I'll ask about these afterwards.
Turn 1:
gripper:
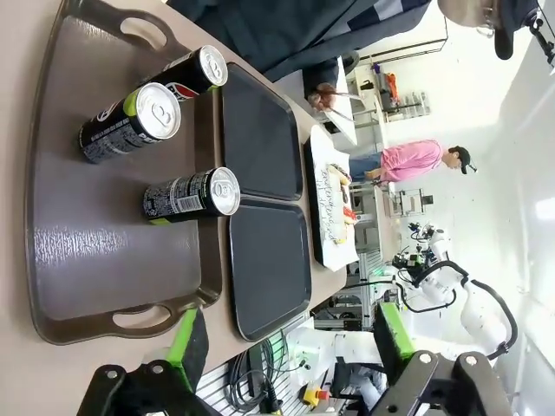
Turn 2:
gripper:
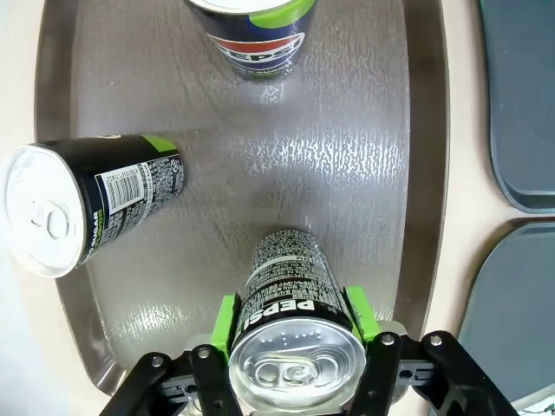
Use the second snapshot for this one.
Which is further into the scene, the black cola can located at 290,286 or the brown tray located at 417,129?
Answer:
The brown tray is the more distant one.
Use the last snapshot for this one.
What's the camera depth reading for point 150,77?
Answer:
Maybe 18.9 centimeters.
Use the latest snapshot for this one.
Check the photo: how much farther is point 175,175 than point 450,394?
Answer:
My estimate is 10.4 centimeters.
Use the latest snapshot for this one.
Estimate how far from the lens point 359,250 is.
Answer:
21.8 centimeters.
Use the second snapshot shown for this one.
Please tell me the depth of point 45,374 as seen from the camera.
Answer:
Approximately 26.7 centimeters.
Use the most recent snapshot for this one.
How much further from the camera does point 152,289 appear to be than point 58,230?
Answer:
Looks like 13.5 centimeters.
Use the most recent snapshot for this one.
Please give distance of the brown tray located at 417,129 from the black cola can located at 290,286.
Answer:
Best guess: 14.6 centimeters.
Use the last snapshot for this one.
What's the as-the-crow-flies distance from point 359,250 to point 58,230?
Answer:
18.6 centimeters
